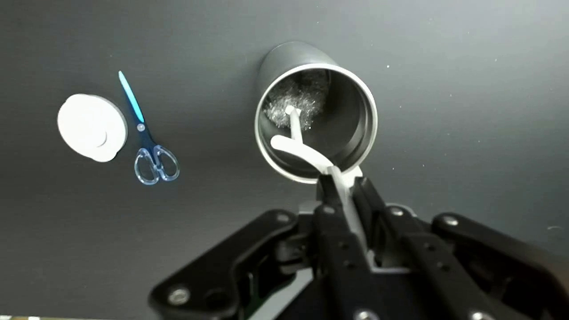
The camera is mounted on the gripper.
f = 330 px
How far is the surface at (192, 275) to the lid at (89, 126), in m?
0.426 m
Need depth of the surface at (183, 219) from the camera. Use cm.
51.1 cm
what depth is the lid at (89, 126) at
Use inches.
17.1 in
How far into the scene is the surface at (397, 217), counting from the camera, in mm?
124 mm
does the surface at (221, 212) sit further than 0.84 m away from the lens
nope
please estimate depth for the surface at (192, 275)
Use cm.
9.0 cm
